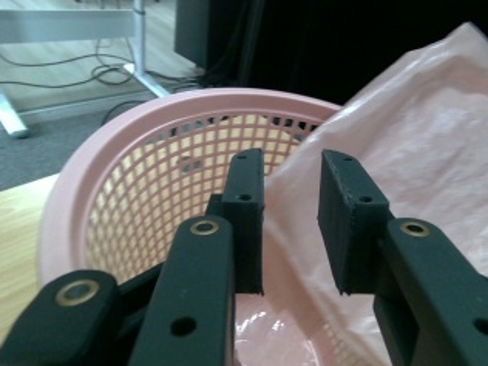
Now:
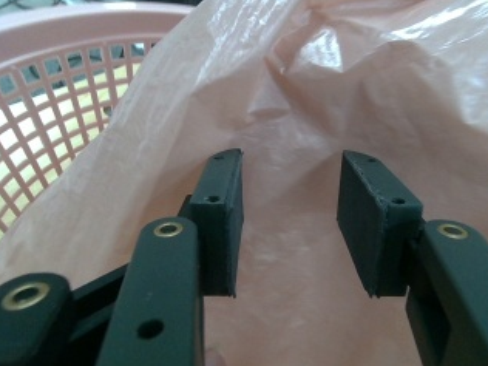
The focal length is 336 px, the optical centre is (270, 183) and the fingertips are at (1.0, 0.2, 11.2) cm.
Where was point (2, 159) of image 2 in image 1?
[125, 195]
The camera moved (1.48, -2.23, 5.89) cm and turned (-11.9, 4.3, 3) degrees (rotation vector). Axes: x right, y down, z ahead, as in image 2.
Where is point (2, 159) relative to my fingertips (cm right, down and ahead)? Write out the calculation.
Same point in image 1: (125, 195)
Lens distortion: small
With the camera's turn undone = (125, 195) rotated by (11.9, -4.3, -3) degrees = (91, 132)
Disparity in x = 91 - 2 = 89 px
Pixels from centre = 91 - 270 = -179 px
Depth = (focal length × move right - pixels from centre × move ahead) / disparity = (336 × 1.48 - (-179) × 5.89) / 89 = (497.28 - (-1054.31)) / 89 = 1551.59 / 89 = 17.4 cm
Right of the camera = (x - centre x) × depth / focal length = (2 - 270) × 17.4 / 336 = -13.9 cm
Down from the camera = (y - centre y) × depth / focal length = (159 - 183) × 17.4 / 336 = -1.2 cm
Offset = (right, down, depth) - fingertips = (-13.9, -1.2, 17.4) - (1.0, 0.2, 11.2) = (-14.9, -1.4, 6.2) cm
Is that point where the fingertips would close? no
